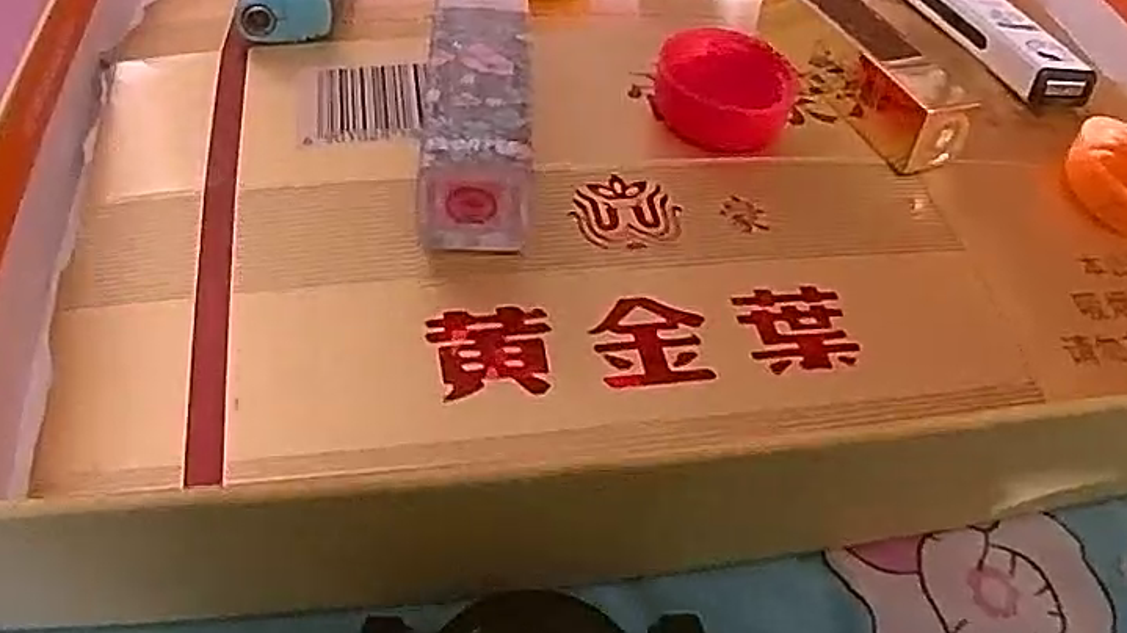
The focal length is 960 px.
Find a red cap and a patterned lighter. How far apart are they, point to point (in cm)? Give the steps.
Red cap: pixel (723, 90), depth ~ 19.9 cm
Patterned lighter: pixel (480, 102), depth ~ 16.7 cm
Difference across the image ~ 5.3 cm
Depth difference = 19.9 - 16.7 = 3.2 cm
Distance = sqrt(difference across the image**2 + depth difference**2) = sqrt(5.3**2 + 3.2**2) = 6.2 cm
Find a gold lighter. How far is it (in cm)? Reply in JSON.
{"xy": [876, 71], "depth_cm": 19.2}
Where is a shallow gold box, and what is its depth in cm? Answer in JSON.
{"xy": [391, 541], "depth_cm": 11.5}
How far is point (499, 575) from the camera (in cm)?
12.8
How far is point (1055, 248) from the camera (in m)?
0.191
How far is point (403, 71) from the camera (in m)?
0.202
